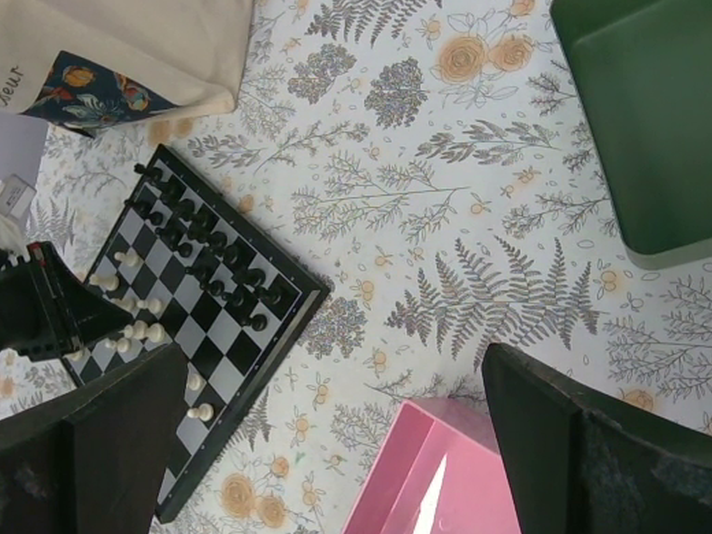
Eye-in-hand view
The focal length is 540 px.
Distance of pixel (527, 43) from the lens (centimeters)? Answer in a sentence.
The camera sees pixel (527, 43) at a depth of 42 centimeters.
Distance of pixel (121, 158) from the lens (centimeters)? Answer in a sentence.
The camera sees pixel (121, 158) at a depth of 65 centimeters.
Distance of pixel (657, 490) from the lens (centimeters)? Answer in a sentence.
The camera sees pixel (657, 490) at a depth of 7 centimeters.
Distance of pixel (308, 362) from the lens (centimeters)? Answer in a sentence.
The camera sees pixel (308, 362) at a depth of 46 centimeters.
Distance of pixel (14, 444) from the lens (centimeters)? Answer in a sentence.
The camera sees pixel (14, 444) at a depth of 8 centimeters.
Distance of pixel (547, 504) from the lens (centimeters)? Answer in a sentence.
The camera sees pixel (547, 504) at a depth of 11 centimeters.
